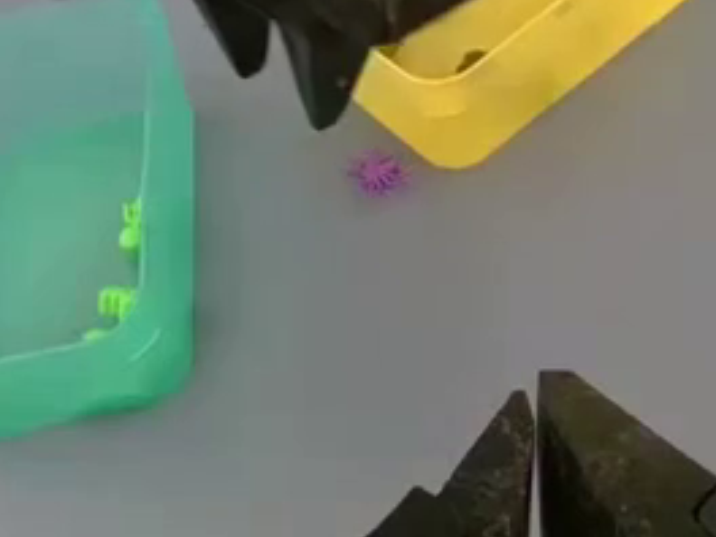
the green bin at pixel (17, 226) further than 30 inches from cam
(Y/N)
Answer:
N
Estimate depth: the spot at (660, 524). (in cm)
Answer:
6.5 centimetres
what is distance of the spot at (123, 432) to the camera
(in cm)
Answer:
36.0 centimetres
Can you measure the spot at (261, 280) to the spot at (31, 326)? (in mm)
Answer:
103 millimetres
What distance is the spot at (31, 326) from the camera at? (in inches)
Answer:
15.6 inches
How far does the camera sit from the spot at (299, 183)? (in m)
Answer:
0.410 metres
